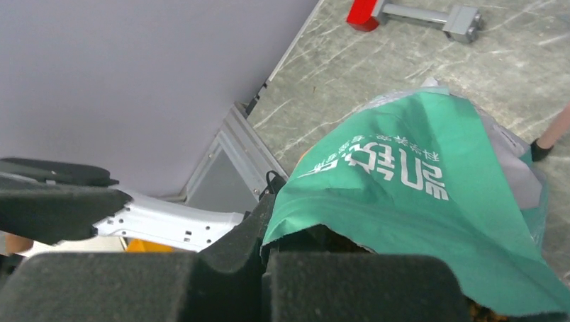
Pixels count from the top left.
### Which one's nearer, the spot at pixel column 271, row 98 or the spot at pixel column 237, row 228?
A. the spot at pixel column 237, row 228 B. the spot at pixel column 271, row 98
A

### What distance is the spot at pixel column 336, row 122 from the camera at?
A. 25.0cm B. 50.7cm
B

### Estimate how far from the lens the spot at pixel column 298, row 49 is.
A. 35.3cm B. 56.4cm C. 90.4cm
B

### Check whether the spot at pixel column 115, row 102 lies at a greater depth than the spot at pixel column 100, row 37.
A. No B. Yes
B

### How much distance separates the camera from the spot at pixel column 174, row 52?
A. 18.6cm B. 11.4cm C. 50.0cm D. 30.5cm
C

### dist the spot at pixel column 100, row 37 to the spot at pixel column 298, row 49?
A. 31.6cm B. 17.2cm C. 58.0cm D. 9.4cm
A

### The spot at pixel column 115, row 102 to the spot at pixel column 174, row 52, how far?
A. 13.0cm B. 6.3cm
A

